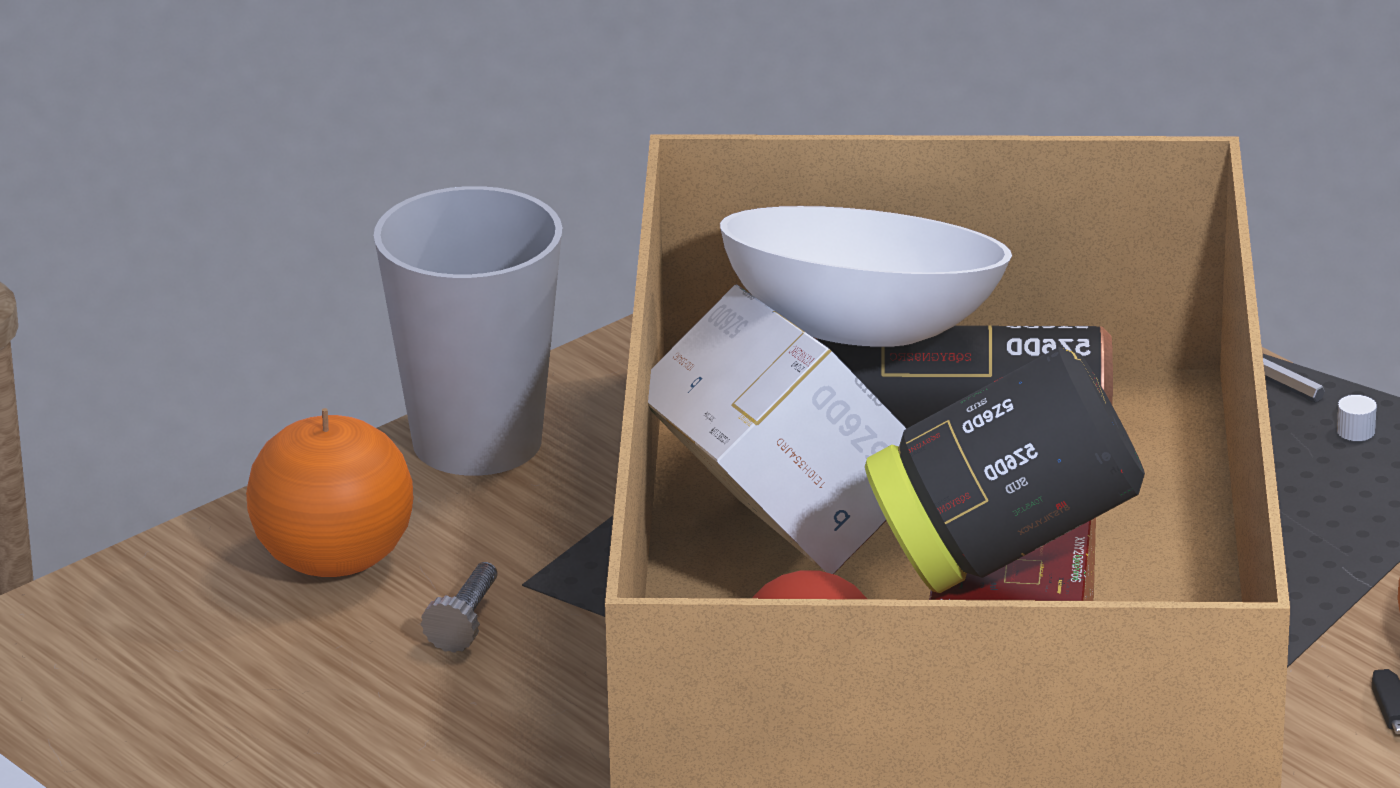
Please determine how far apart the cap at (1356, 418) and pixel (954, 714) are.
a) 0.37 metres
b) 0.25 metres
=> a
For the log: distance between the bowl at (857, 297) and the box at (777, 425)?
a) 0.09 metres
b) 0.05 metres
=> a
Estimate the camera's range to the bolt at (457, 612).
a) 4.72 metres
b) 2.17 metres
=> b
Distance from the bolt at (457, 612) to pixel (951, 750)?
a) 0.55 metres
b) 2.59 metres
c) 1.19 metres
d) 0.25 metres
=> d
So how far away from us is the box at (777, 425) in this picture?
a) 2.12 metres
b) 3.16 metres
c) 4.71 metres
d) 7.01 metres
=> a
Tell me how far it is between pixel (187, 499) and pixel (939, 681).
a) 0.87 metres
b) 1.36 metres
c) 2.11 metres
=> c
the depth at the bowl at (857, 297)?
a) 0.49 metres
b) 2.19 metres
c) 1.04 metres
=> b
